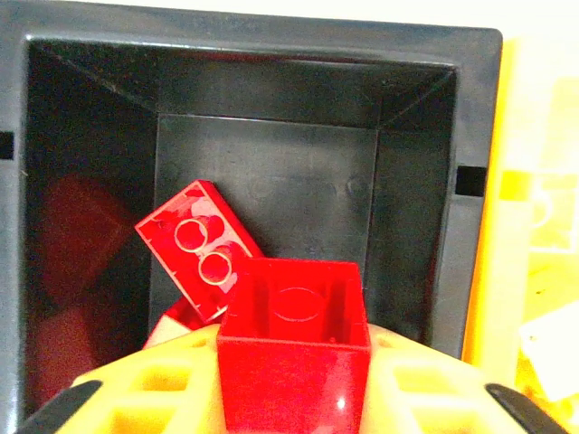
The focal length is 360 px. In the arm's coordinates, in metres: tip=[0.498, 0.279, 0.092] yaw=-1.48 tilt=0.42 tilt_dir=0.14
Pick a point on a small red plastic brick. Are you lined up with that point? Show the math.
Small red plastic brick: pixel (294, 357)
Going straight down, the gripper lands at: (292, 344)
Gap right in the image ≈ 0.001 m
Gap up in the image ≈ 0.007 m, after correcting for the viewing angle (in raw pixels, the point is below the landing spot)
Image right, in the arm's axes = (cos(yaw), sin(yaw)) = (cos(-1.48), sin(-1.48)) = (0.091, -0.996)
Image up, in the arm's axes = (-sin(yaw), cos(yaw)) = (0.996, 0.091)
Move = gap right × image right + gap up × image up = 0.001 × (0.091, -0.996) + 0.007 × (0.996, 0.091) = (0.007, 0.000) m
Goal = tip + move = (0.498, 0.279) + (0.007, 0.000) = (0.505, 0.279) m
Length of the move = √(0.007² + 0.000²) = 0.007 m
Lined up (within 0.02 m)? 0.007 < 0.02, so yes
